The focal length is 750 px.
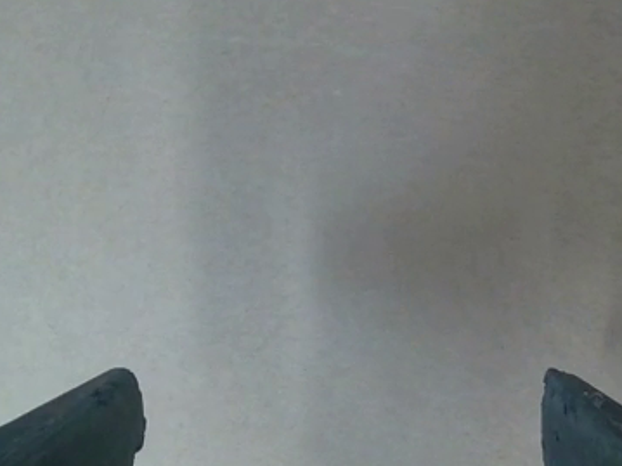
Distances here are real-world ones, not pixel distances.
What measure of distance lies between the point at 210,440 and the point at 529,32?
0.141 meters

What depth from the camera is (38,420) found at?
0.115m

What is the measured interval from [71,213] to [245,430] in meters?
0.078

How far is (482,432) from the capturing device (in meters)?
0.182

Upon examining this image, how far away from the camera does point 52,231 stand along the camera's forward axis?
22.0cm

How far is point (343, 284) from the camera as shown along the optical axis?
18.7 cm

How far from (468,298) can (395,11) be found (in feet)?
0.220

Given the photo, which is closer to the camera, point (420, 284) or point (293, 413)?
point (420, 284)

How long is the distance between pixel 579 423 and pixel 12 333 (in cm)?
18.3

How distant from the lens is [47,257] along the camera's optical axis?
0.223 m

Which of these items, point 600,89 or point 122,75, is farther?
point 122,75

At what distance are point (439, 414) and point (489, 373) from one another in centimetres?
1.8

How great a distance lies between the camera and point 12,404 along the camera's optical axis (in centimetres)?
24.6

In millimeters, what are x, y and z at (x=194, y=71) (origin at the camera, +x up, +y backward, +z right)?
(39, -189, -28)

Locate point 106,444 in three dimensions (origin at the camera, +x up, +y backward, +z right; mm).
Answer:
(-37, -131, -36)

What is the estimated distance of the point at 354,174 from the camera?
17.9cm

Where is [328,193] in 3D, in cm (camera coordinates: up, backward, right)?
(0.9, -18.3, 0.5)

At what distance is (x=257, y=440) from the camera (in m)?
0.210

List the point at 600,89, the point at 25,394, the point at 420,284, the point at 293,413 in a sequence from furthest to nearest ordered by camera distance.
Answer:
the point at 25,394 > the point at 293,413 > the point at 420,284 > the point at 600,89

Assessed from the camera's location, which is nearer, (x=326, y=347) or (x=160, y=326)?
(x=326, y=347)

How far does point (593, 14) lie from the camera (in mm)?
150

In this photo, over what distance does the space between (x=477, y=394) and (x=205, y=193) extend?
0.284 feet

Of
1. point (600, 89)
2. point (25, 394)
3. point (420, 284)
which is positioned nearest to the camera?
point (600, 89)
